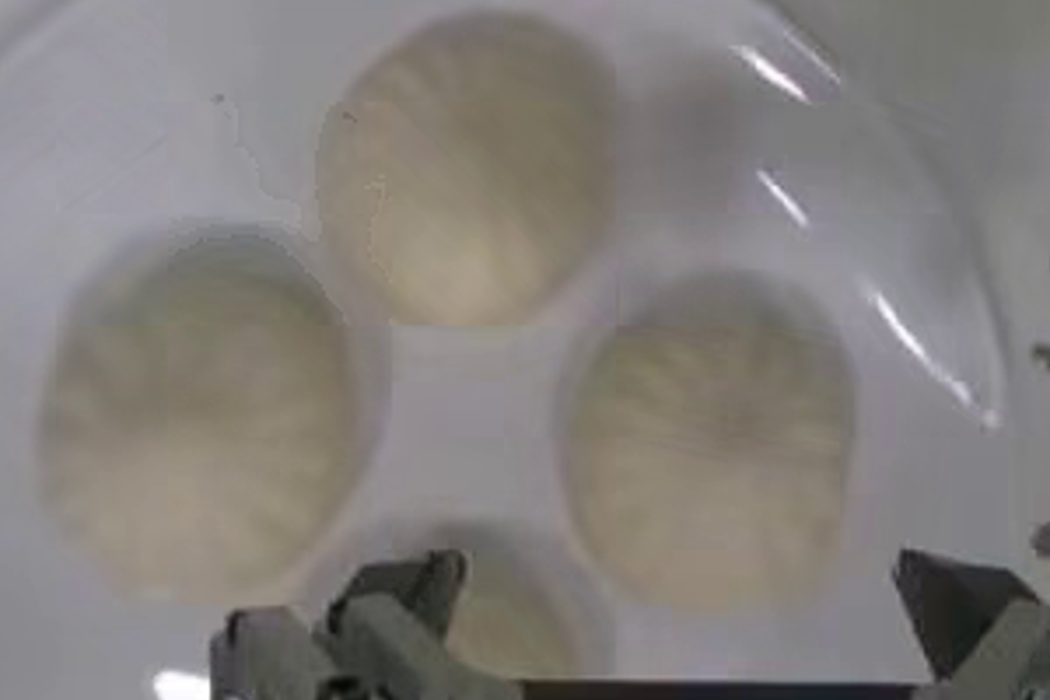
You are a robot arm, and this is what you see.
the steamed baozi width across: 8.3cm
